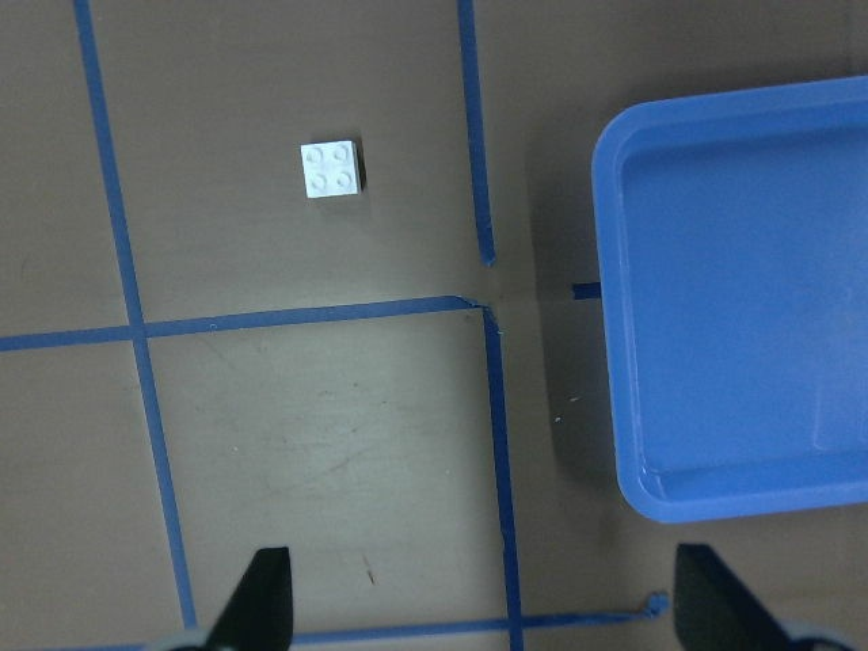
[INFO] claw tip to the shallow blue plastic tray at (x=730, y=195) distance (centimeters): 32.8
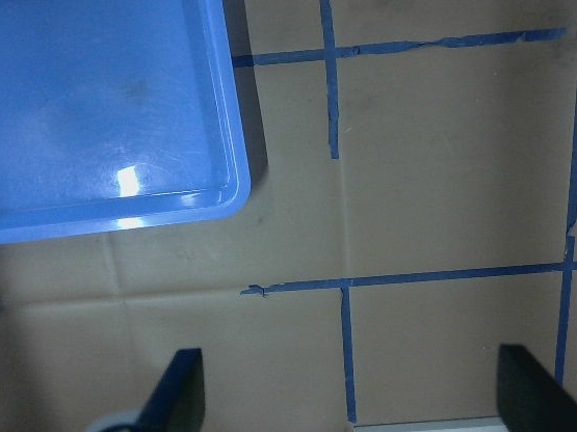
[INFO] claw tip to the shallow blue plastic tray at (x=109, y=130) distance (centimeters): 39.2
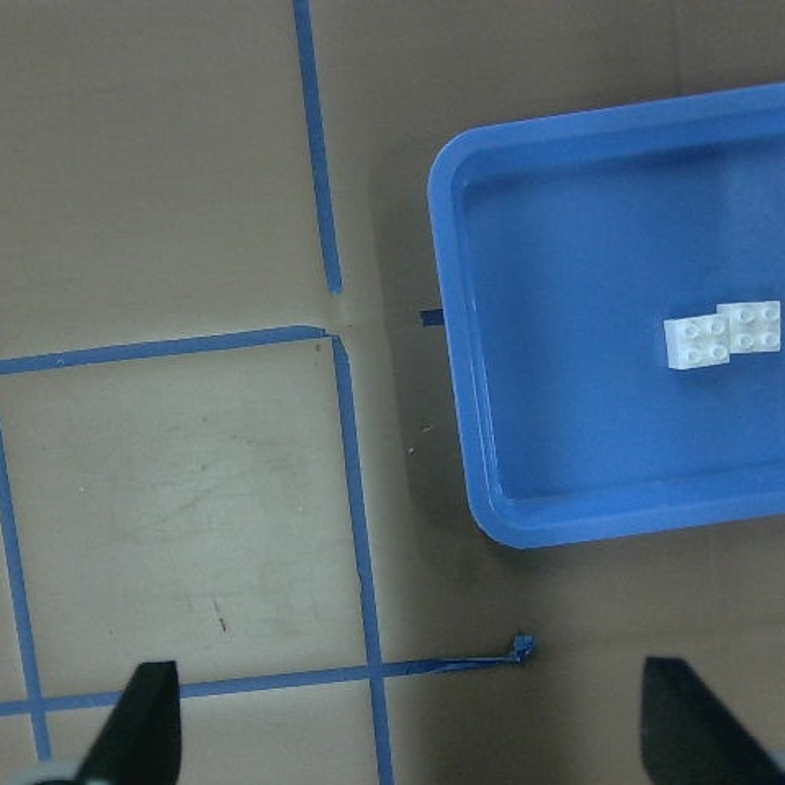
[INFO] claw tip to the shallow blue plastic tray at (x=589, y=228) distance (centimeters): 39.9
